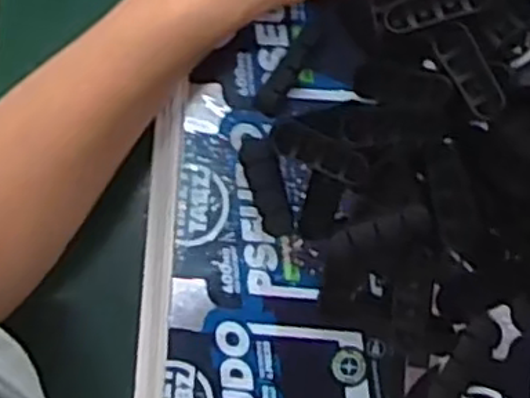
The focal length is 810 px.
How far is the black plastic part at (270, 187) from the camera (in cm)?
39.4
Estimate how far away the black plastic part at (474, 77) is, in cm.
35.8
